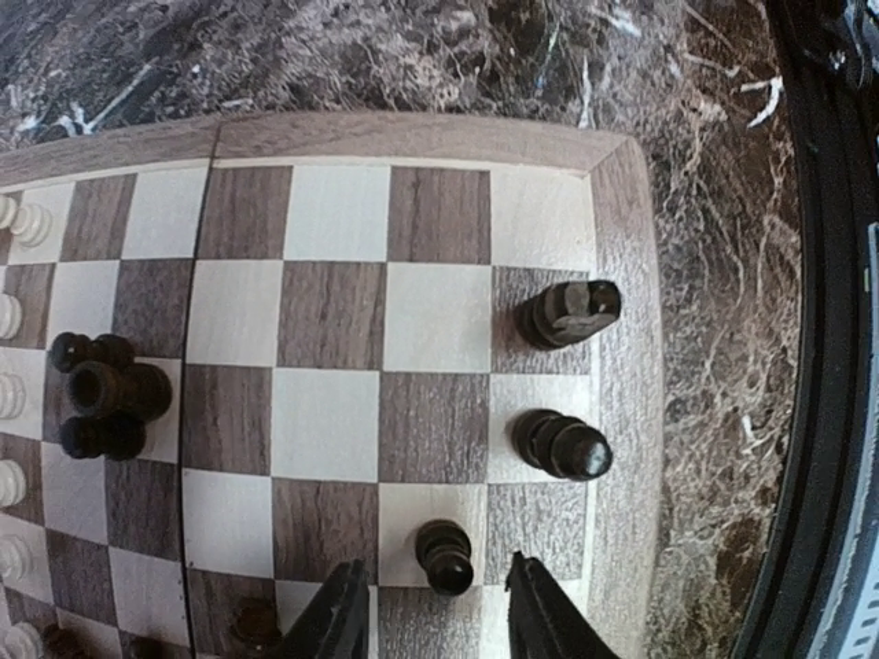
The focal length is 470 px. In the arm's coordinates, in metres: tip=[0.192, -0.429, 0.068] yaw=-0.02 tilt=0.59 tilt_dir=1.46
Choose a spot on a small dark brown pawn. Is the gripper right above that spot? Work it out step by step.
Small dark brown pawn: at (444, 556)
Going straight down, the gripper lands at: (438, 576)
Gap right in the image ≈ 0.002 m
Gap up in the image ≈ 0.004 m
Image right, in the arm's axes = (cos(yaw), sin(yaw)) = (cos(-0.02), sin(-0.02)) = (1.000, -0.020)
Image up, in the arm's axes = (-sin(yaw), cos(yaw)) = (0.020, 1.000)
Move = gap right · image right + gap up · image up = 0.002 · (1.000, -0.020) + 0.004 · (0.020, 1.000) = (0.002, 0.004) m
Target = tip + move = (0.192, -0.429) + (0.002, 0.004) = (0.194, -0.425) m
Length of the move = √(0.002² + 0.004²) = 0.004 m
Lined up (within 0.02 m)? 0.004 < 0.02, so yes
